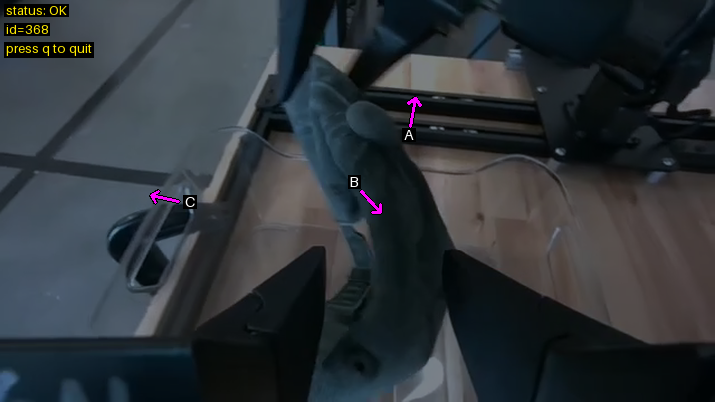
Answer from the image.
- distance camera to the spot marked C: 1.48 metres
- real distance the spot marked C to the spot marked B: 1.61 metres
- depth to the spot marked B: 0.12 metres
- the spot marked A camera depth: 0.43 metres
